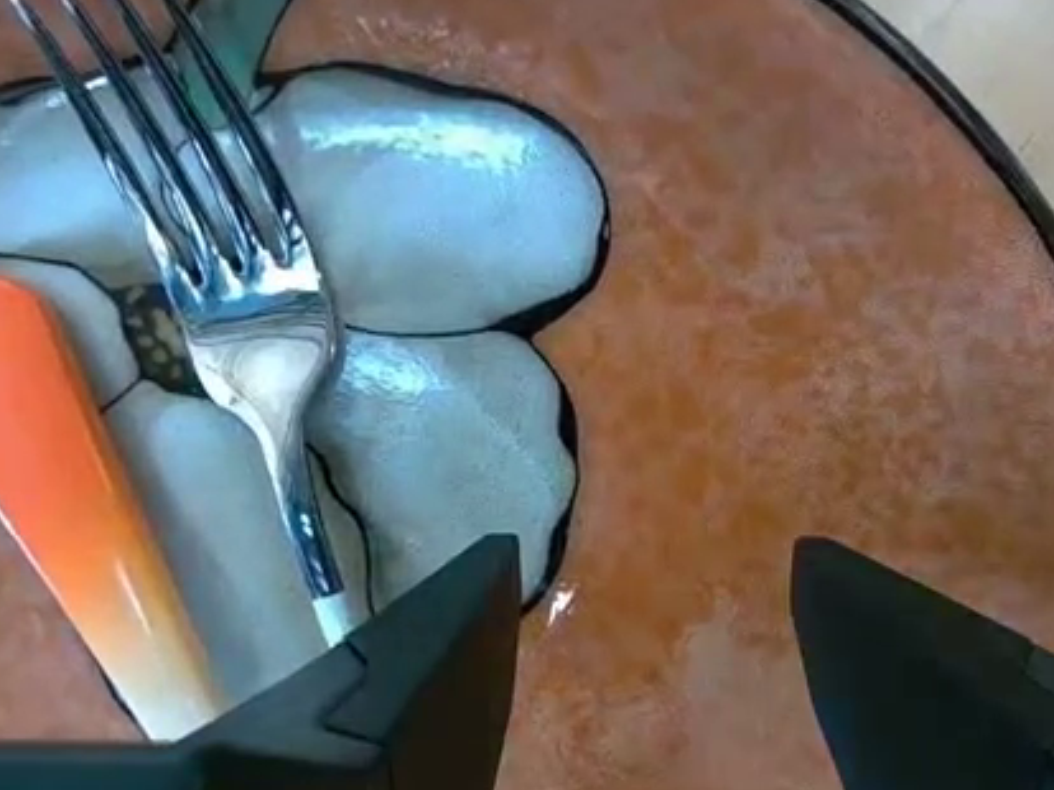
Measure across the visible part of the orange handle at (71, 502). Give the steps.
Physical size ≈ 1.9 cm
Endpoints: (16, 538), (123, 469)
Apparent size = √((123 - 16)² + (538 - 469)²) = 127 px
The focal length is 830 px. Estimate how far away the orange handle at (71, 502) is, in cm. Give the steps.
Distance from the camera = focal length × physical size / apparent size = 830 × 1.9 / 127 = 12.4 cm
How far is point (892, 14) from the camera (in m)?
0.12
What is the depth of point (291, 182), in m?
0.12
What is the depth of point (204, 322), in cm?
11.9
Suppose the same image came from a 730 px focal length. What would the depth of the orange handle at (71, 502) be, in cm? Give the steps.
Distance from the camera = focal length × physical size / apparent size = 730 × 1.9 / 127 = 10.9 cm
